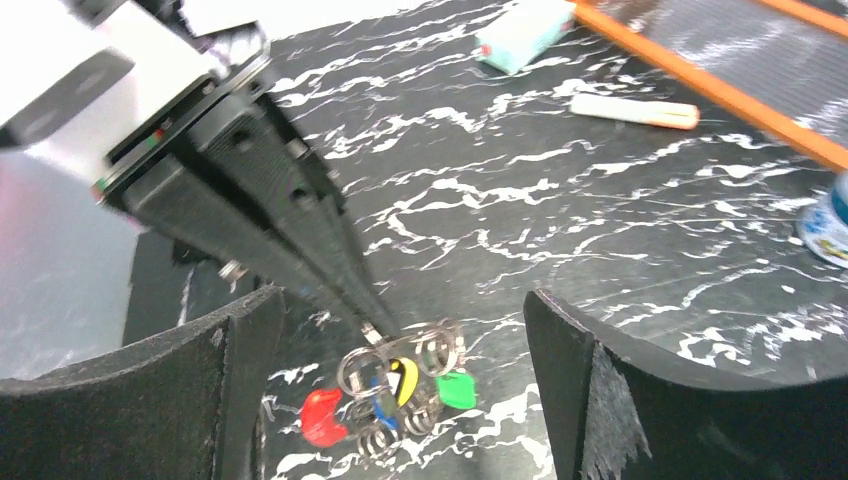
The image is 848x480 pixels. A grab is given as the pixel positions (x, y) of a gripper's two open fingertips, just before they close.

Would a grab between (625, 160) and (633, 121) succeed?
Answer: No

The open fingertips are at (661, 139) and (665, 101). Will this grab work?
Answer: Yes

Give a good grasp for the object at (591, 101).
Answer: [[629, 132], [635, 97]]

